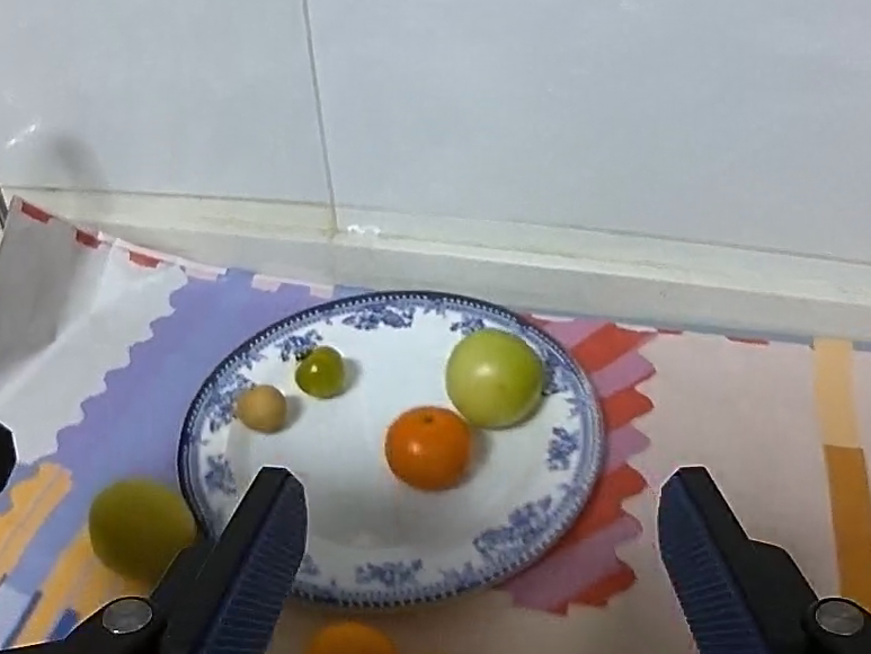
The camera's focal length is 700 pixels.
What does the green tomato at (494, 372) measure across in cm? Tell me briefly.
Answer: roughly 4.8 cm
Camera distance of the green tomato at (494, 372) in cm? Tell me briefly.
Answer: About 33.6 cm.
